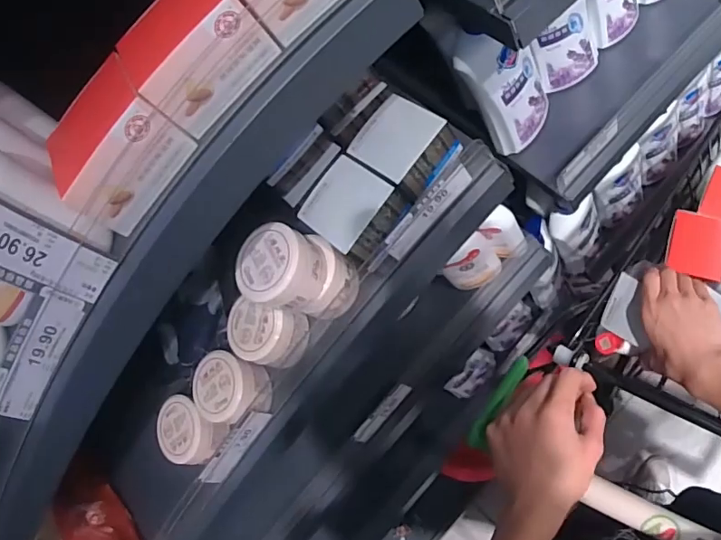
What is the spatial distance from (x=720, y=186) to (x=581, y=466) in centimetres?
40.1

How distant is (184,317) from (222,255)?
0.07m

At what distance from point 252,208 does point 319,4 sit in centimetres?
26.0

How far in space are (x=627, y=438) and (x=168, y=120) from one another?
4.220ft

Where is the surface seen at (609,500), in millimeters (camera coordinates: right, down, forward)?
(186, 186, 381)

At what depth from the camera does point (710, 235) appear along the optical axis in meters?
0.50

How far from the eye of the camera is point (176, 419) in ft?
1.70

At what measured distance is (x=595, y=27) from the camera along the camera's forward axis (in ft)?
2.02

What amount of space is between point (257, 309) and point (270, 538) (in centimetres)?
40.3

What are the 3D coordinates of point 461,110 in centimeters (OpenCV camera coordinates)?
(13.1, -21.8, 73.3)

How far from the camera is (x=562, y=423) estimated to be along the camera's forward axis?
1.255 feet

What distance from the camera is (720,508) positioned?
18.15 inches

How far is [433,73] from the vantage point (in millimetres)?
756

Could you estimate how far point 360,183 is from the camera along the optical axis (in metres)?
0.47

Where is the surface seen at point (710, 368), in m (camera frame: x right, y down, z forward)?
(0.291, 0.087, 0.397)

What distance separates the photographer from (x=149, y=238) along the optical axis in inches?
11.57

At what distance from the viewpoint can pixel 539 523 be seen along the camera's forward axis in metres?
0.37
